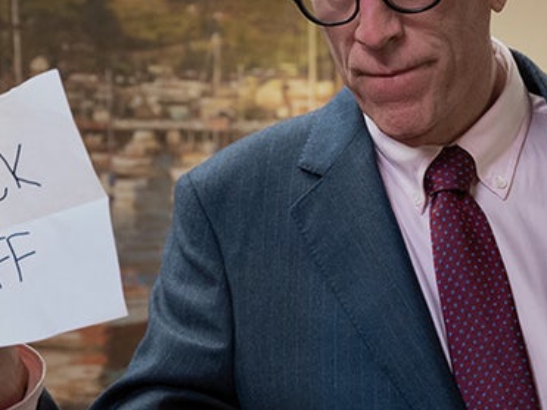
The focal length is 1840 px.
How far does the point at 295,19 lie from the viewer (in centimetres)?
288

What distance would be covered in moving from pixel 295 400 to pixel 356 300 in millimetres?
107

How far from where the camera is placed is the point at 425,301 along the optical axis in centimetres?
169

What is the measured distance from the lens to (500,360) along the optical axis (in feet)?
5.46

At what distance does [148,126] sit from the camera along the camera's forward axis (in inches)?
108

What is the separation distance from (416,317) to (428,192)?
0.14 meters

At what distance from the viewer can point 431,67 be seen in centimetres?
163

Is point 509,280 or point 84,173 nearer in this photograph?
point 84,173

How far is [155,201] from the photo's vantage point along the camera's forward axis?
9.03 ft

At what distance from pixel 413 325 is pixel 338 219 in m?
0.14

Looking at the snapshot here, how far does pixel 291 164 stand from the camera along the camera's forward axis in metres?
1.78

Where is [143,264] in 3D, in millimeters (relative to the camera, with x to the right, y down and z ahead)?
(-193, 89, 2752)

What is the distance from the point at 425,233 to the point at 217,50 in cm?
111

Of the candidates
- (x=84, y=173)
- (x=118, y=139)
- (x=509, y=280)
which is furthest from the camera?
(x=118, y=139)

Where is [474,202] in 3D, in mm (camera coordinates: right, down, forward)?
(190, -2, 1734)

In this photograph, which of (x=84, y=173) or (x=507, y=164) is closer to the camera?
(x=84, y=173)

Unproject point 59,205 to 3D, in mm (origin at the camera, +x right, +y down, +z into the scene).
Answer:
(-161, 1, 1399)

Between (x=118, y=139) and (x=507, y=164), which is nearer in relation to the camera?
(x=507, y=164)

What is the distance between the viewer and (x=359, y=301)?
168cm

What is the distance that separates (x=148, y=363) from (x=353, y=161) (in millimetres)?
272

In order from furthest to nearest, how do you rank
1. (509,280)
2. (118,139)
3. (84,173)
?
(118,139) > (509,280) > (84,173)

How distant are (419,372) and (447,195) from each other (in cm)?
18

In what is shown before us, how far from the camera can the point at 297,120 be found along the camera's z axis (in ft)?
6.04
